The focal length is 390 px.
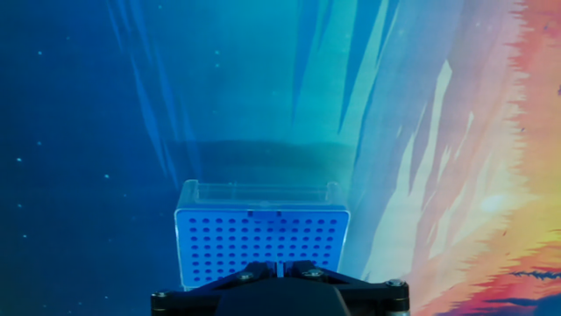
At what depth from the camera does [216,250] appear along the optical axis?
29.4 centimetres

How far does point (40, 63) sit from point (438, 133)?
26.6cm

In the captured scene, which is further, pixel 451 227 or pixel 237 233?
pixel 451 227

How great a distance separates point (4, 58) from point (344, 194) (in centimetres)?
24.6

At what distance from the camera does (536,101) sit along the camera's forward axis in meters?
0.28

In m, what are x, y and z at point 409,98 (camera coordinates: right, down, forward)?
(0.086, -0.044, 0.270)

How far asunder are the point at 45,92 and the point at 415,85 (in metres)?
0.24

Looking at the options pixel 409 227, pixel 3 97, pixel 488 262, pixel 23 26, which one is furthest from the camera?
pixel 488 262

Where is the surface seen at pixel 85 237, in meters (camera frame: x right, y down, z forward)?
(-0.162, 0.060, 0.324)

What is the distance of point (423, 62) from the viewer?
0.26 metres

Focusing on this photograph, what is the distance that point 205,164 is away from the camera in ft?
0.95

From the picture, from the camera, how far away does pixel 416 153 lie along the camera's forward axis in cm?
29.6

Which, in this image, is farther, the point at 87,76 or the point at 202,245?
the point at 202,245

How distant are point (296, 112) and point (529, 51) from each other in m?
0.15

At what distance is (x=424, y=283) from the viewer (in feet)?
1.26

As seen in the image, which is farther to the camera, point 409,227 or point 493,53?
point 409,227

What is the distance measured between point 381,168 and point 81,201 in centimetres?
23.0

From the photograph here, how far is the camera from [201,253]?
0.968 ft

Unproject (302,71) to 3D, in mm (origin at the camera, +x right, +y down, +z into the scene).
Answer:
(12, -59, 253)

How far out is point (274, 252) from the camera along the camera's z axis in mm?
300

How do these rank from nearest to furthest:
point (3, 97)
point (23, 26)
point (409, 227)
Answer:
point (23, 26) < point (3, 97) < point (409, 227)

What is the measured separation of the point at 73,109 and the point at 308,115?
154 millimetres

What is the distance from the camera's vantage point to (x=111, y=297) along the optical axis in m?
0.37
